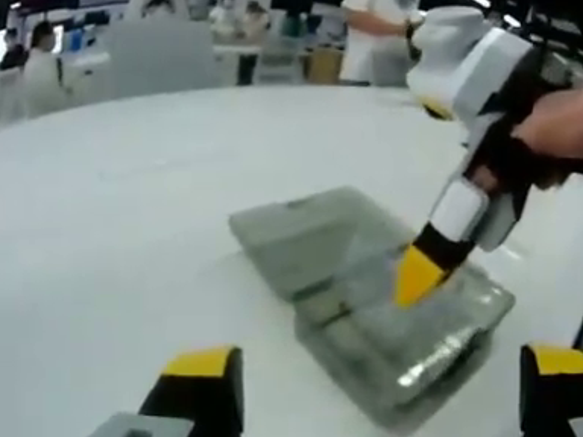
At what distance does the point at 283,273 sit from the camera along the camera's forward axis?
10.58 inches

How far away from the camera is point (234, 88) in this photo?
1.094m

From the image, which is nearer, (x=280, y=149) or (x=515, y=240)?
(x=515, y=240)

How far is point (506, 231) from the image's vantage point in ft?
0.488

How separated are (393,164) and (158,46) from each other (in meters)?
1.008

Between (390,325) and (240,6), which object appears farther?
(240,6)

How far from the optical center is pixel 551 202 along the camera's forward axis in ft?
1.695

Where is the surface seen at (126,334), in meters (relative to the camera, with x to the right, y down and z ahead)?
(-0.151, 0.098, 0.245)

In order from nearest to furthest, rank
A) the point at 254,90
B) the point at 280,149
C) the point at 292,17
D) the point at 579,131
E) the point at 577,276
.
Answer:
the point at 579,131 < the point at 577,276 < the point at 280,149 < the point at 254,90 < the point at 292,17

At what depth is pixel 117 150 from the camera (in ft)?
1.866

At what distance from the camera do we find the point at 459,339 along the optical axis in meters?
0.199

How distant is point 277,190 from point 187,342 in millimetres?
273

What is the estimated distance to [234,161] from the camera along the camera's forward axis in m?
0.548

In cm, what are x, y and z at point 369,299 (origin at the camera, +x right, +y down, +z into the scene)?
(6.0, 6.4, 24.4)

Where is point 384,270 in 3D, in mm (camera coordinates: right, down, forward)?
(80, 46, 271)

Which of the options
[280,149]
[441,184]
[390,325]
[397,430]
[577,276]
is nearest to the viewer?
[397,430]

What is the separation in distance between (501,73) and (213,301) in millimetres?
287

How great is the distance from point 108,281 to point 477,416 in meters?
0.357

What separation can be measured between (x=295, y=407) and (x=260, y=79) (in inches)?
123.48

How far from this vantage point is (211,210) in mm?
417

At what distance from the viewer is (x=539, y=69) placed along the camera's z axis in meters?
0.134

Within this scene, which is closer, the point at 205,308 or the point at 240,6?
the point at 205,308

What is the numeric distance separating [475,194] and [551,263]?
352 millimetres
